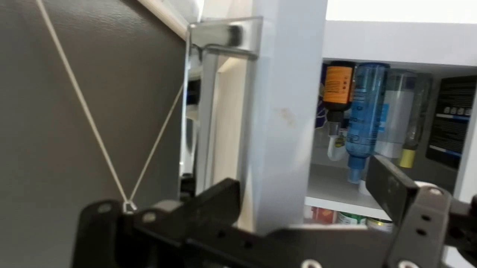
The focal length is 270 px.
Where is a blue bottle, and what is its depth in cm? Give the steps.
Location: (371, 71)
Opposite edges: (349, 120), (379, 125)
Size in pixels = √((379 − 349)² + (125 − 120)²) = 30 px
Actual size ≈ 4.8 cm
Depth = focal length × actual size / size in pixels = 270 × 4.8 / 30 = 43.2 cm
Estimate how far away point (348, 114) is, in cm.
46.9
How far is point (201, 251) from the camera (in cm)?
8.8
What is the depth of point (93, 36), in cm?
26.7
